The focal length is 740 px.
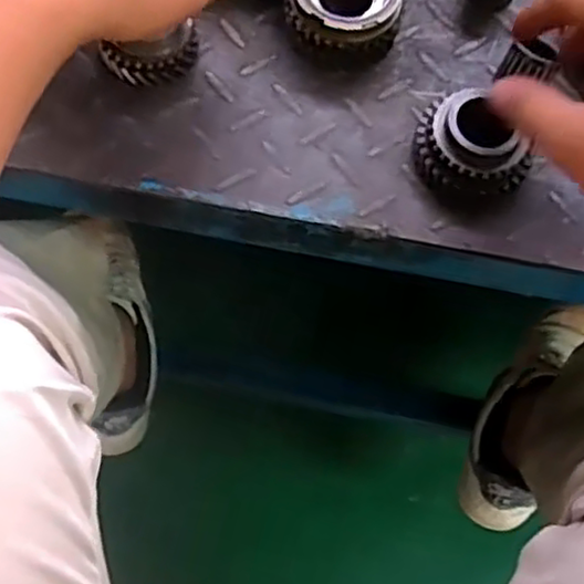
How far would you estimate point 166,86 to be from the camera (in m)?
0.429

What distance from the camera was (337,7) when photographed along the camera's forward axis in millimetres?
439

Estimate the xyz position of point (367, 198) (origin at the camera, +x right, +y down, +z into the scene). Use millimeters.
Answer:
(41, -50, 410)

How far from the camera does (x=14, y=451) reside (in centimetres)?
29.9

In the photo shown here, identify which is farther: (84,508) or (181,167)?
(181,167)

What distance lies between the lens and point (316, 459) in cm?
101.3

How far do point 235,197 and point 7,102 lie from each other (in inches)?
5.81

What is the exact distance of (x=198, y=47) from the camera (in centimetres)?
43.7

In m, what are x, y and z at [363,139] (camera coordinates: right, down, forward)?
(0.040, -0.085, 0.425)

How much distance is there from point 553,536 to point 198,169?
27.4 cm

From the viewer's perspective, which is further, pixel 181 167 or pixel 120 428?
pixel 120 428

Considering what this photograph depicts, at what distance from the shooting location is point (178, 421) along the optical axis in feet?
3.182

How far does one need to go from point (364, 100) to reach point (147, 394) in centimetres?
40.9

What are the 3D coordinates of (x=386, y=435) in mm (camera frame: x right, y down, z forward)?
(130, 198, 1010)

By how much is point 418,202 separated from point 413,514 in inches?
27.08

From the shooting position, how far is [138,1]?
316 millimetres

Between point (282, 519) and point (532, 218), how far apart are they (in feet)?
2.301

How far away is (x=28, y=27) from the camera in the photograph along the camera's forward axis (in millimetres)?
281

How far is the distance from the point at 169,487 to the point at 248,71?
0.667 metres

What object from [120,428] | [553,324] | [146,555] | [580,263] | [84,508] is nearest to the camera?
[84,508]

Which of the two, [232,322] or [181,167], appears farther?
[232,322]

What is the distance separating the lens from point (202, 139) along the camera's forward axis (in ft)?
1.386

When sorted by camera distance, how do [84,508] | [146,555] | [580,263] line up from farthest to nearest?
1. [146,555]
2. [580,263]
3. [84,508]
